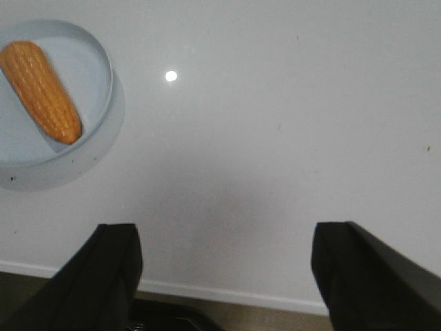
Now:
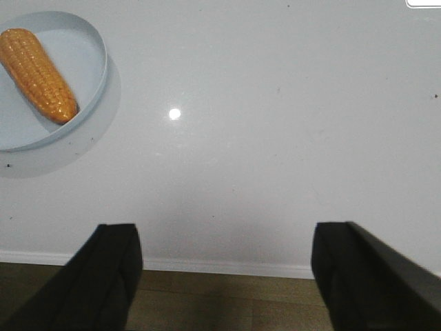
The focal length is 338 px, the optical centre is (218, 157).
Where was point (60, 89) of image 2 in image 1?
[65, 112]
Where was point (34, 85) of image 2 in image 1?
[40, 107]
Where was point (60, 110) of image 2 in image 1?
[65, 133]
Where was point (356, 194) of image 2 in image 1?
hidden
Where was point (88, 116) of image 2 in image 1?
[91, 135]
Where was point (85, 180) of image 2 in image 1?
[87, 201]
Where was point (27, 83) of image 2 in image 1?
[32, 103]
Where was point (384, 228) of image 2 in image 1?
hidden
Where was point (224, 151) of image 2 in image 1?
[220, 182]
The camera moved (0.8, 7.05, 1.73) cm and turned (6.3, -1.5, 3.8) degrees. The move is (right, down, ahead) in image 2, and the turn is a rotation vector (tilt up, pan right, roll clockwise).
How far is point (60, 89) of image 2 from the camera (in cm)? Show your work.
In image 1: (65, 112)
Lens distortion: small
Corrected for the turn = (65, 112) rotated by (-6.3, 1.5, -3.8) degrees = (75, 159)
Shift in y = 159 - 89 = 70 px
Pixels from centre = 159 - 157 = 2 px
Depth = (focal length × move down - pixels from centre × move ahead) / shift = (338 × 7.05 - 2 × 1.73) / 70 = (2382.9 - 3.46) / 70 = 2379.44 / 70 = 34.0 cm
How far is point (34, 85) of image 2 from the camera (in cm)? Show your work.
In image 1: (40, 107)
Lens distortion: small
Corrected for the turn = (40, 107) rotated by (-6.3, 1.5, -3.8) degrees = (51, 156)
Shift in y = 156 - 85 = 71 px
Pixels from centre = 156 - 157 = -1 px
Depth = (focal length × move down - pixels from centre × move ahead) / shift = (338 × 7.05 - (-1) × 1.73) / 71 = (2382.9 - (-1.73)) / 71 = 2384.63 / 71 = 33.6 cm
